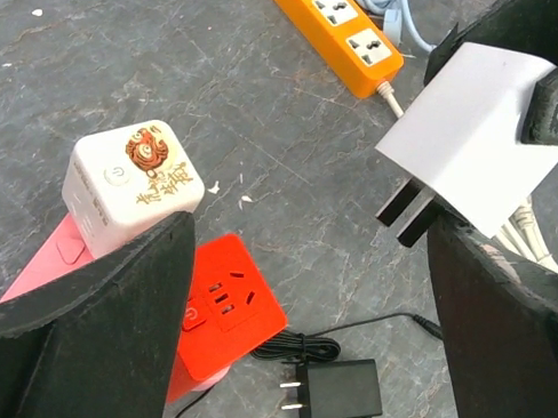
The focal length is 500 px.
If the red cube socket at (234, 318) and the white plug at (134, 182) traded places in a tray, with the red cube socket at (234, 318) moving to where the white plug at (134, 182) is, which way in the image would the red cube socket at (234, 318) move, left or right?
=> left
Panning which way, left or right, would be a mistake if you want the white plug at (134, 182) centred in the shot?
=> right
